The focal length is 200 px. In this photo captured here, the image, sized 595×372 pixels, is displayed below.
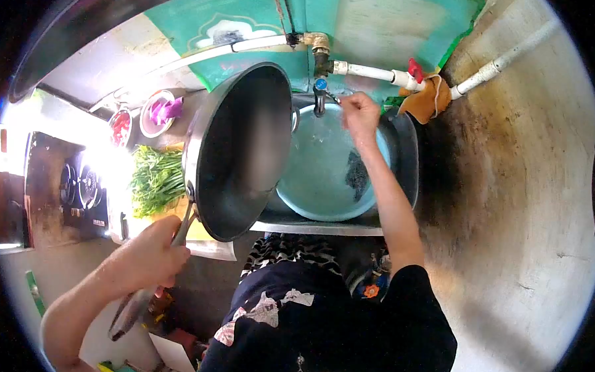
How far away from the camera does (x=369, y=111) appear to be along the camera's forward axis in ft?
1.102

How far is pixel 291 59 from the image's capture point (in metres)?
0.436

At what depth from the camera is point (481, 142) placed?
11.05 inches

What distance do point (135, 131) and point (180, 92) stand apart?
212mm

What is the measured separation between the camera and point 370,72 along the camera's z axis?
31.2cm

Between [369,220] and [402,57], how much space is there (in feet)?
1.533

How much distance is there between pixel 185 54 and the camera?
345mm

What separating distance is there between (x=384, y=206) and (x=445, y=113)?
1.016 feet

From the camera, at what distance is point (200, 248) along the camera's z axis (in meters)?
0.527

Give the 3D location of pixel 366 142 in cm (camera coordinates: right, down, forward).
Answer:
(12.5, -7.9, 34.9)

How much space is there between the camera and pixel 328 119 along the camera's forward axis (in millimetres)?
587

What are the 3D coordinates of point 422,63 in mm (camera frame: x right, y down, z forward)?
(283, -280, 332)

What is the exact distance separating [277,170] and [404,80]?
373 millimetres

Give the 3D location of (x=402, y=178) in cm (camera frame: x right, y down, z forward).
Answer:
(32.7, -2.5, 57.2)

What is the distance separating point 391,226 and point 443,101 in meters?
0.291

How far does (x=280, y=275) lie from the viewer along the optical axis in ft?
1.431

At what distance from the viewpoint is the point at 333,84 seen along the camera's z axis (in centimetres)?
49.7
